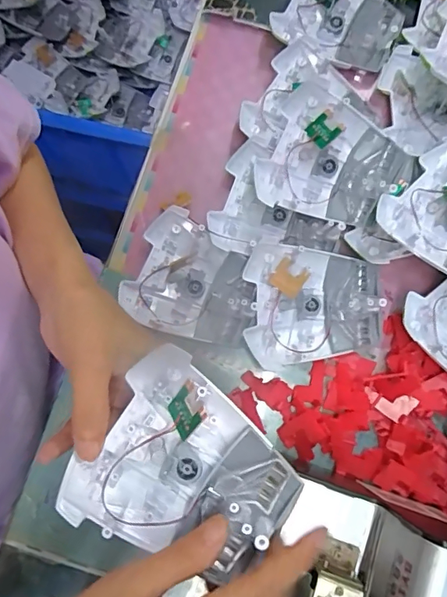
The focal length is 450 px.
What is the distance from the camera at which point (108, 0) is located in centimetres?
70.1

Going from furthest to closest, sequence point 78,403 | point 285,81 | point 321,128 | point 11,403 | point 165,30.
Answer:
point 165,30 → point 285,81 → point 321,128 → point 11,403 → point 78,403

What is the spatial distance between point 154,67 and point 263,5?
337mm

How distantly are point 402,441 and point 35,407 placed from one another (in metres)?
0.285

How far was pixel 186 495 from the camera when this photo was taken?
24.6 cm

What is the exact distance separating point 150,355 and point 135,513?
8.5 cm

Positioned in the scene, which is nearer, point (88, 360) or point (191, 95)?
point (88, 360)

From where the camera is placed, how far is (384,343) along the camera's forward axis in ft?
1.234

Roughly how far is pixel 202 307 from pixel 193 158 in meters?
0.136

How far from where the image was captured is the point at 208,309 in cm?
37.3

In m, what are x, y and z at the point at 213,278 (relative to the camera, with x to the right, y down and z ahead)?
(-0.009, -0.017, 0.383)

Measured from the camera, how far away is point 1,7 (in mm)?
645

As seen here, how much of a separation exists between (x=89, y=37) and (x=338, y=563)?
76.4 cm

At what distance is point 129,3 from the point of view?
705 mm

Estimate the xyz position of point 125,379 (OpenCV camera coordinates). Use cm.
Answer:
(-5.5, 4.6, 25.2)

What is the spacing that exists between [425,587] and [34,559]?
0.280 m

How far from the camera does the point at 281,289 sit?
36.4 centimetres

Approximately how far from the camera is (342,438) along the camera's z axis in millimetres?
347

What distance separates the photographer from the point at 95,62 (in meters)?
0.707

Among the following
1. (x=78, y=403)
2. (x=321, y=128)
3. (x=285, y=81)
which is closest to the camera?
(x=78, y=403)

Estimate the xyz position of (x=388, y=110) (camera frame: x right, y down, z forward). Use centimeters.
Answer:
(14.9, -17.0, 41.6)

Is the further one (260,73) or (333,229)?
(260,73)

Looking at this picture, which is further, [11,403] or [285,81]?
[285,81]
